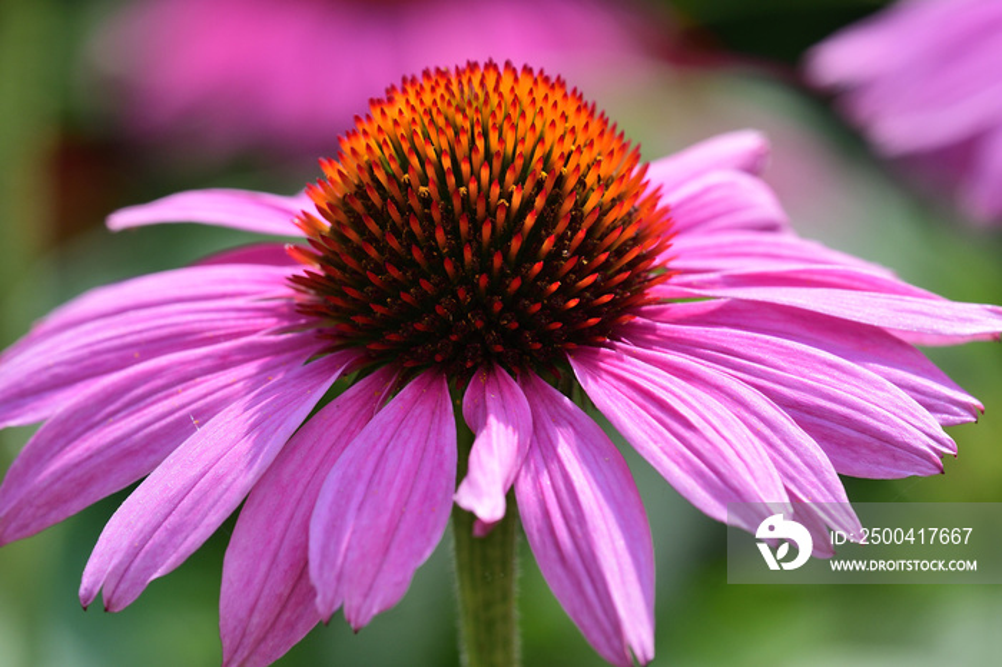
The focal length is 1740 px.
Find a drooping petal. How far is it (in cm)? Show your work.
Position in the image: (835, 342)
Endpoints: (646, 308), (981, 405)
Span in the image = √((981 - 646)² + (405 - 308)²) = 349 px
Actual span ≈ 3.0 cm
Distance = focal length · actual span / span in the image = 1740 · 3.0 / 349 = 15.0 cm
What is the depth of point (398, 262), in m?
0.16
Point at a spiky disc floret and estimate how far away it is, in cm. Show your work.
Position in the image: (480, 224)
Endpoints: (291, 249), (657, 198)
Span in the image = √((657 - 291)² + (249 - 198)²) = 370 px
Actual span ≈ 3.4 cm
Distance = focal length · actual span / span in the image = 1740 · 3.4 / 370 = 16.0 cm
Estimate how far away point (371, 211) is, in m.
0.16
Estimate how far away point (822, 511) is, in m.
0.13
